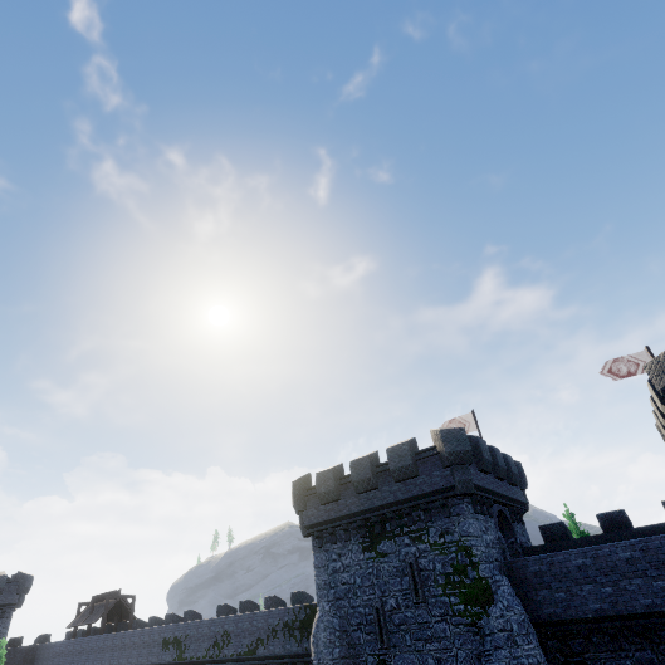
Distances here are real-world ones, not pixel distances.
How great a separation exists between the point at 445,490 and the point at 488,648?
6.33 meters

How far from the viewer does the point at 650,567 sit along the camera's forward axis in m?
16.0

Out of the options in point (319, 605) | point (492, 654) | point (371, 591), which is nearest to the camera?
point (492, 654)

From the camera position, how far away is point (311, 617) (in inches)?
935

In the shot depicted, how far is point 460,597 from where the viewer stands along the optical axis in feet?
56.3

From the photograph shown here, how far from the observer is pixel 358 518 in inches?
840

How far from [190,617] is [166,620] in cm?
384

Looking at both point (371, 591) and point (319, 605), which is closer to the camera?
point (371, 591)

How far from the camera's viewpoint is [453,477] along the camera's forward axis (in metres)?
19.1

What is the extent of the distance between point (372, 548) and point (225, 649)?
15.8 metres

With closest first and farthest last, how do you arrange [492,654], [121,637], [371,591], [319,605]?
1. [492,654]
2. [371,591]
3. [319,605]
4. [121,637]

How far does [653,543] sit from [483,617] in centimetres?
768

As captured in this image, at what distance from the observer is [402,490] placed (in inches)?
803

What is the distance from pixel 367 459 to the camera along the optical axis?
71.8 ft

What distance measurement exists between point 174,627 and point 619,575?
3165 cm

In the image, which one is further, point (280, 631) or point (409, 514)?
point (280, 631)

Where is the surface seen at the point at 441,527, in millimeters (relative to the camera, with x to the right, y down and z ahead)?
(5302, 9665, 18911)

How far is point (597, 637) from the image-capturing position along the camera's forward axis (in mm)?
16276

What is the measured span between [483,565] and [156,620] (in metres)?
37.4

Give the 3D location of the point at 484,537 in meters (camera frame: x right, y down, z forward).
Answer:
(7.28, 10.02, 18.64)

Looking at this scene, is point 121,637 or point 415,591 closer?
point 415,591

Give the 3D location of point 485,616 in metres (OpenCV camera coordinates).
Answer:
(6.52, 12.26, 16.29)

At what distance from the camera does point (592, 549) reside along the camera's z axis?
56.7ft
